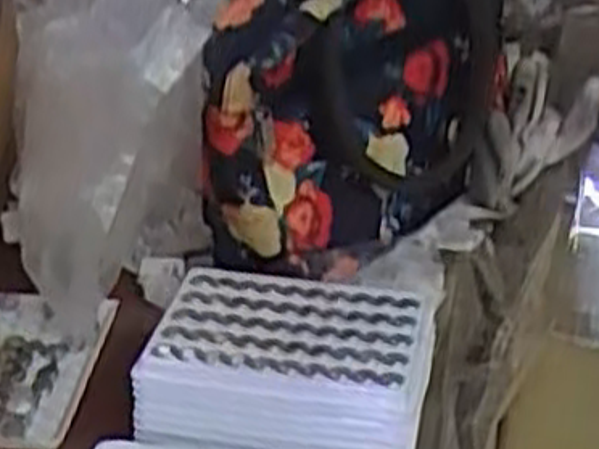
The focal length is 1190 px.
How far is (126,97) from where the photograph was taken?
605mm

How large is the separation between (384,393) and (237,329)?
0.085 metres

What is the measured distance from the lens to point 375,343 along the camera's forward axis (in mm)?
548

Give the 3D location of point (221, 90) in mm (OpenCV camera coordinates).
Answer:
(-38, -66, 594)

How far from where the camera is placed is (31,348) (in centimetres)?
62.3

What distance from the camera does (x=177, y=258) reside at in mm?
679

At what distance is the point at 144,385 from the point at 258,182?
12.7cm

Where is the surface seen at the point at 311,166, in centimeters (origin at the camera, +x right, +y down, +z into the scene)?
(0.7, -3.1, 64.7)

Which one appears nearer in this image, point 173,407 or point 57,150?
point 173,407

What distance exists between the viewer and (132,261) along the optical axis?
0.687m

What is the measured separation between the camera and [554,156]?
2.415 ft

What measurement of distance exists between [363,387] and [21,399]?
174mm

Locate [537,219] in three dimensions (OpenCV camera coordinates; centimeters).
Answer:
(13.9, -0.3, 69.5)

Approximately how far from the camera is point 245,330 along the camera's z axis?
22.19 inches

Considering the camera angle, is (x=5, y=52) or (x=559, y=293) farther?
(x=5, y=52)

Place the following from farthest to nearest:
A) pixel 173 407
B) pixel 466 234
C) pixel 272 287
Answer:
1. pixel 466 234
2. pixel 272 287
3. pixel 173 407

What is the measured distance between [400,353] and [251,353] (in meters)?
0.068

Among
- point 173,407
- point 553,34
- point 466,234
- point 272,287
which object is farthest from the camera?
point 553,34

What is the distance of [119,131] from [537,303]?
8.97 inches

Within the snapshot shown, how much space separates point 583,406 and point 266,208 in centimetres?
18.4

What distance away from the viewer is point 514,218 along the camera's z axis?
28.78 inches

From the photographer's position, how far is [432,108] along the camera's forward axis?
68.4 centimetres

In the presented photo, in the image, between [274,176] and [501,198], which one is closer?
[274,176]
